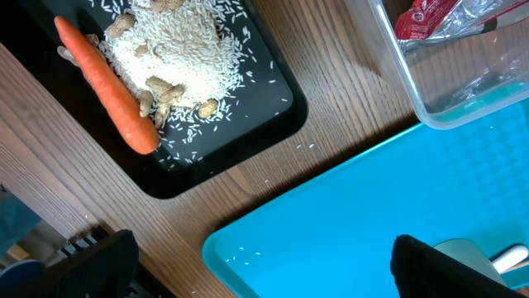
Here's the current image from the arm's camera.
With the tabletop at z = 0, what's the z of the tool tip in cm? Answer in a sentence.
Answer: The fingertips are 19.5 cm off the tabletop.
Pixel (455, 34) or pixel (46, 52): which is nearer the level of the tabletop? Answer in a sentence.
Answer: Of pixel (455, 34) and pixel (46, 52), pixel (46, 52) is lower.
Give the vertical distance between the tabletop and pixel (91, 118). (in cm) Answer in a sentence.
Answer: Relative to the tabletop, the height of pixel (91, 118) is 2.5 cm.
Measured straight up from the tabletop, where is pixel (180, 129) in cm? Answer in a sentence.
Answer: Relative to the tabletop, the height of pixel (180, 129) is 0.0 cm.
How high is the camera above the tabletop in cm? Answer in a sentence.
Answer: The camera is 26.5 cm above the tabletop.
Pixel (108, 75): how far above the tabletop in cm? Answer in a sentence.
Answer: Measured up from the tabletop, pixel (108, 75) is at 1.9 cm.
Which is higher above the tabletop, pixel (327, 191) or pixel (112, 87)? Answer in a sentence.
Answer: The one that's higher is pixel (112, 87).
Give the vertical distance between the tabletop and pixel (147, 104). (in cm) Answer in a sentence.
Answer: Relative to the tabletop, the height of pixel (147, 104) is 1.7 cm.
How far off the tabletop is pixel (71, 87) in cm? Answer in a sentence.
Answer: Relative to the tabletop, the height of pixel (71, 87) is 2.0 cm.
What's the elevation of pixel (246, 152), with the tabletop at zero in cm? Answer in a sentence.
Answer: Measured up from the tabletop, pixel (246, 152) is at 1.7 cm.
